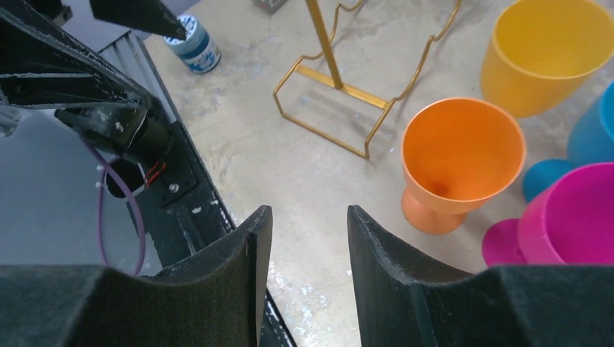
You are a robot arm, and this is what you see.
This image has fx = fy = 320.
(1) gripper pushed 90 cm where it points... still short of the small blue-and-white tin at (197, 50)? Yes or no?
Solution: no
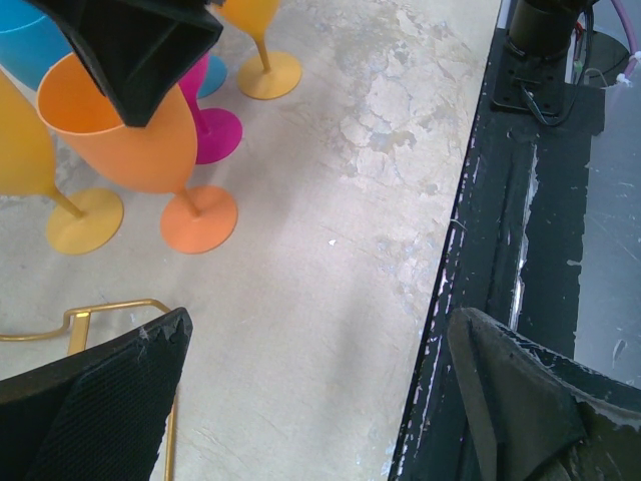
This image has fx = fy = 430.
(2) gripper pushed 41 cm where it points... still short of the stem at (56, 195)? Yes or no?
Solution: no
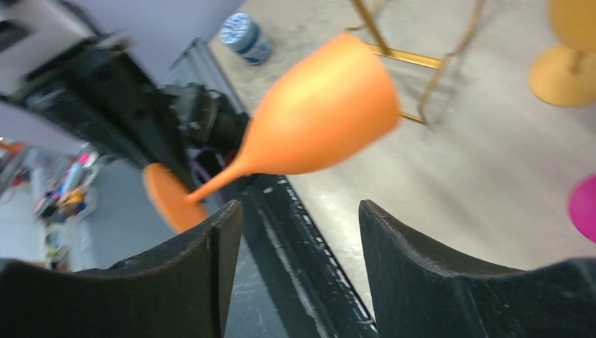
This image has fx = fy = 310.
(3) gripper pushed 20 cm where it points... still short of the pink bowl at (582, 196)? Yes or no?
Solution: no
